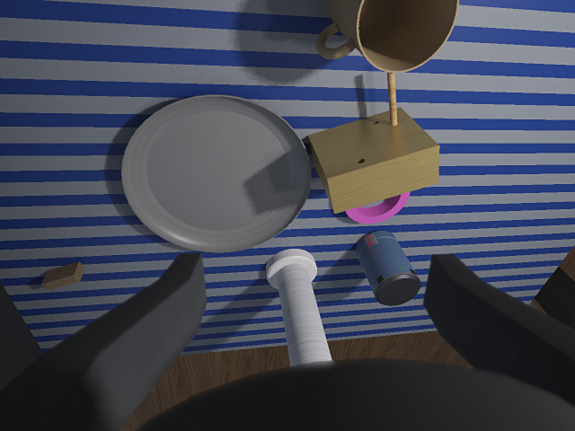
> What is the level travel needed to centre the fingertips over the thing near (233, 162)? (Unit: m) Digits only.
0.189
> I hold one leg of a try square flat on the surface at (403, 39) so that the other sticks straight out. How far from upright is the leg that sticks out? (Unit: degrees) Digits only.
88
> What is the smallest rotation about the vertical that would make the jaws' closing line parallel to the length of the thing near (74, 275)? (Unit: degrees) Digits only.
14
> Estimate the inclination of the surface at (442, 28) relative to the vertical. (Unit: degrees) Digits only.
2
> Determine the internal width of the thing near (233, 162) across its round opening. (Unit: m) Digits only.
0.248
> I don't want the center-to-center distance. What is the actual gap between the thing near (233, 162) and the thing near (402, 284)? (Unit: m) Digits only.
0.144
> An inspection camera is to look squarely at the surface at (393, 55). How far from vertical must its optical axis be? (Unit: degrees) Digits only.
88
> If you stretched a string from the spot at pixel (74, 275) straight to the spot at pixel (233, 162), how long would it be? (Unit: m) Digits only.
0.300
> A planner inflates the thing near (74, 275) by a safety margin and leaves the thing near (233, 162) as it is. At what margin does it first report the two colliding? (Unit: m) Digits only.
0.145
